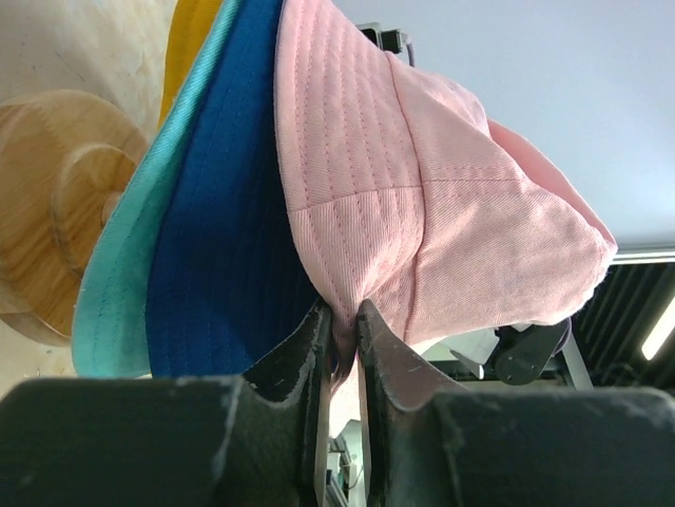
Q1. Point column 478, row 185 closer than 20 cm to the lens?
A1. Yep.

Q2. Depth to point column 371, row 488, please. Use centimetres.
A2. Roughly 7.4 cm.

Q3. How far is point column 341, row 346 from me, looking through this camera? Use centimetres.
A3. Roughly 12.5 cm.

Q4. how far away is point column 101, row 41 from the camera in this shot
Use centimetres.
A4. Roughly 28.8 cm.

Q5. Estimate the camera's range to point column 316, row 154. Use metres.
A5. Roughly 0.126 m.

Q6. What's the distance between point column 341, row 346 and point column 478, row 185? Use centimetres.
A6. Roughly 7.4 cm.

